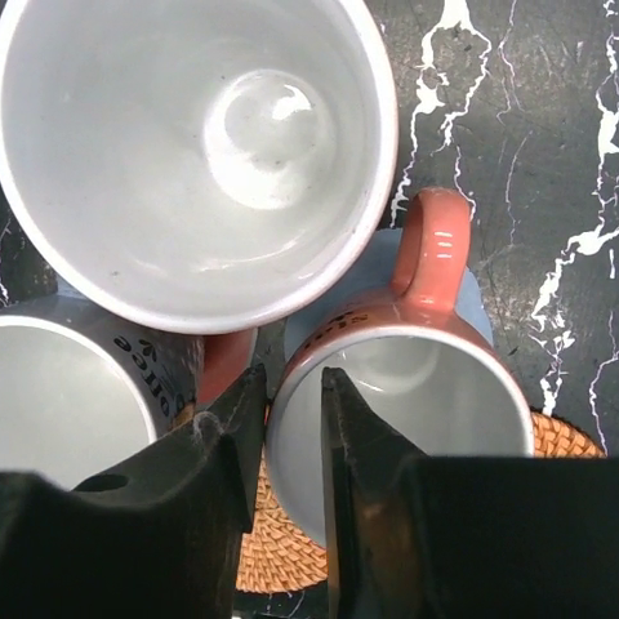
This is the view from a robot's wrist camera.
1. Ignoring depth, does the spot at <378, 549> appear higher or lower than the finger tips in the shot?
lower
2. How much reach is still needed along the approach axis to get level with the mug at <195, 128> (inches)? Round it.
about 3 inches
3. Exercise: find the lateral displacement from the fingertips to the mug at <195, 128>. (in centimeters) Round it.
left: 3 centimeters
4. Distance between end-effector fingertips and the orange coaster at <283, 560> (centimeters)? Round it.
about 14 centimeters
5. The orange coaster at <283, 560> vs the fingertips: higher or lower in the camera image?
lower
